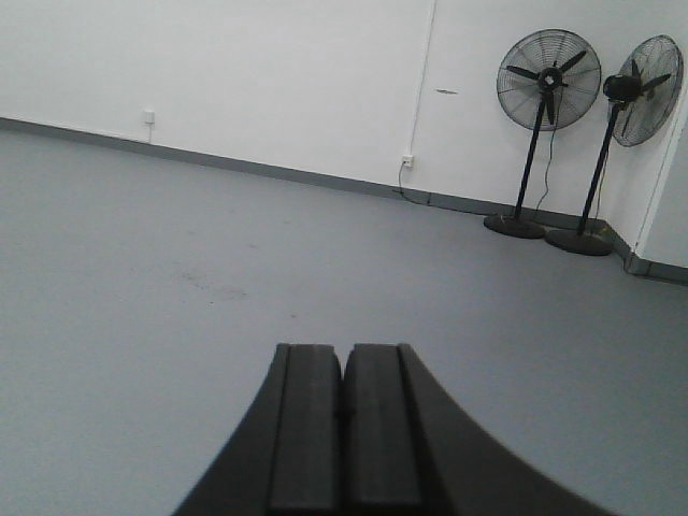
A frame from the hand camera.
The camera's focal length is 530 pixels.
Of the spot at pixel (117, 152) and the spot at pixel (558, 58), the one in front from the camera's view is the spot at pixel (558, 58).
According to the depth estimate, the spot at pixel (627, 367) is 199 centimetres from the camera.
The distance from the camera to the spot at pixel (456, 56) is 353 centimetres.
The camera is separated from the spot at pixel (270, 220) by 309 centimetres.
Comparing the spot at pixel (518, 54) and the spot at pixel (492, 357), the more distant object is the spot at pixel (518, 54).
